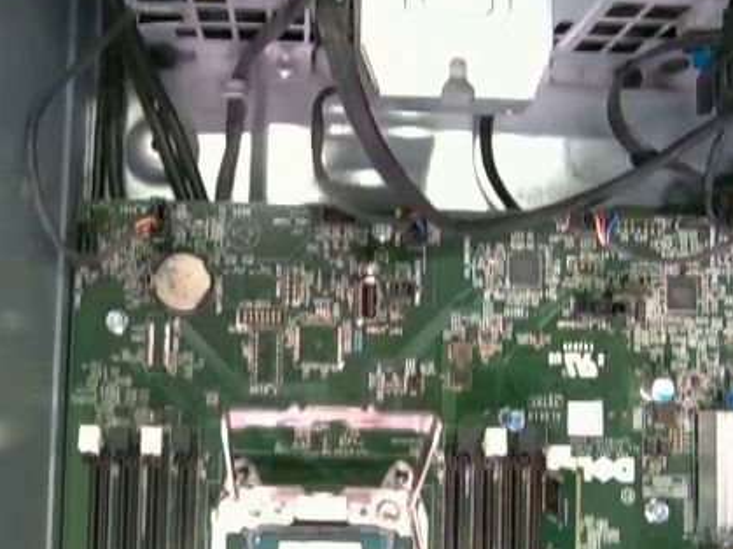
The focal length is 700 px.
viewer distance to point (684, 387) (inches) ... 10.2
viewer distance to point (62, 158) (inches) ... 9.2
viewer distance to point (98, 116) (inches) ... 10.3
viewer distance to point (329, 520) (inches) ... 9.2
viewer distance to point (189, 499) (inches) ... 9.2
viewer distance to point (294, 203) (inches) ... 10.5
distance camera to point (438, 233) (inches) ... 10.1
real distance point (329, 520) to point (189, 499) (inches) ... 1.9
